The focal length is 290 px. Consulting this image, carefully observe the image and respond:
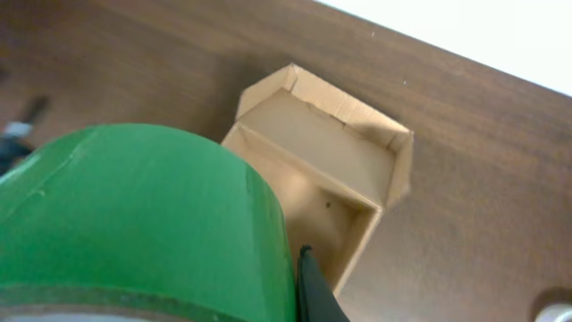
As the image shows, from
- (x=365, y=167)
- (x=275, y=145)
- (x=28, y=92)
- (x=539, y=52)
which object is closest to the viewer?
(x=275, y=145)

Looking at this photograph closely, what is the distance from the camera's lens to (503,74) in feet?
1.465

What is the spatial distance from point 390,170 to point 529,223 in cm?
21.7

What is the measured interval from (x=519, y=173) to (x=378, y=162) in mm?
217

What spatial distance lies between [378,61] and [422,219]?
25.0 cm

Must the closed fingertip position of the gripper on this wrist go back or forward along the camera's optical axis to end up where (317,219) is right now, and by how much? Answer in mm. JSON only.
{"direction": "forward", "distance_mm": 317}

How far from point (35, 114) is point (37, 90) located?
0.040m

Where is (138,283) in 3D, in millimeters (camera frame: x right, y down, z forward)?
(-24, 20, 48)

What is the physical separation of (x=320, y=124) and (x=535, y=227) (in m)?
0.332

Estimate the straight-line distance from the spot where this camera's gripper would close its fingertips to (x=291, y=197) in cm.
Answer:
32.5

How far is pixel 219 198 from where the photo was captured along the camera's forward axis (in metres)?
0.071

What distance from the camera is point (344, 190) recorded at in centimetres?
32.5

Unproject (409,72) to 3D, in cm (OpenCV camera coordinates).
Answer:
(19.8, -13.8, 45.2)

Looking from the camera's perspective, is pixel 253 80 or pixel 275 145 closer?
pixel 275 145

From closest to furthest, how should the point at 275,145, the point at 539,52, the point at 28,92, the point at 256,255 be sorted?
the point at 256,255 → the point at 275,145 → the point at 539,52 → the point at 28,92

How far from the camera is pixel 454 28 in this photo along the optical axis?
42.1cm

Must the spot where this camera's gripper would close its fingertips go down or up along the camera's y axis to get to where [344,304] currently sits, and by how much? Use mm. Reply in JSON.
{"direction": "down", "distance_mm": 159}

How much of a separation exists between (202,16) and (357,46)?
10.34 inches

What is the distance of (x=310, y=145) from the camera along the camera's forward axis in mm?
355

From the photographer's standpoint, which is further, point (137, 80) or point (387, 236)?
point (137, 80)

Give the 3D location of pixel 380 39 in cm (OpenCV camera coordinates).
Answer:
(15.6, -19.4, 46.5)

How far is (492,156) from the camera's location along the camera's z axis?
42.1 centimetres

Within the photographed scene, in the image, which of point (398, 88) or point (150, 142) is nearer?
point (150, 142)

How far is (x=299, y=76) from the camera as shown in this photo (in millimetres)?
423

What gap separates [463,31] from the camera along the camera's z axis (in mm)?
421

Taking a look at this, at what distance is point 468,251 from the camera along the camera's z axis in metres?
0.396

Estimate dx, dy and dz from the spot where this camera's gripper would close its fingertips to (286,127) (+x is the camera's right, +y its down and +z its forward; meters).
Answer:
(0.004, -0.075, 0.268)
